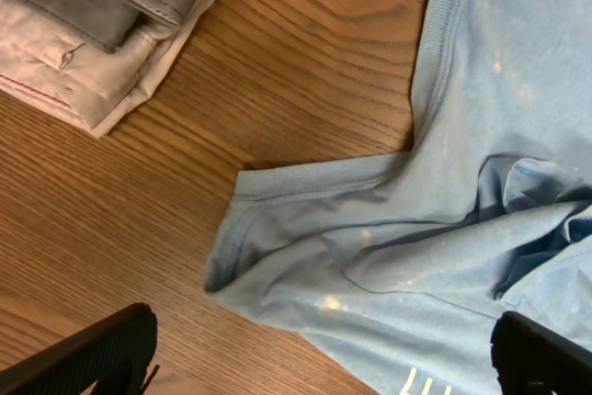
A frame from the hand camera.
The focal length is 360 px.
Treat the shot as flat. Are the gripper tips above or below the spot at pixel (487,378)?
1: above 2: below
1

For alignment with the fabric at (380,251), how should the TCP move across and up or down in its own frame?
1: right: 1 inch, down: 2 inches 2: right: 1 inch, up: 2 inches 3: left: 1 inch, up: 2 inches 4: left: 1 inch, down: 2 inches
1

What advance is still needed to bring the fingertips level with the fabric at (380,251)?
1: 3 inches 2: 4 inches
2

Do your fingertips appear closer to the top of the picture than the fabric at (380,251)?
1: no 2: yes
1

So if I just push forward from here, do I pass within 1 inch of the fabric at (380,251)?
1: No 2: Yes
1

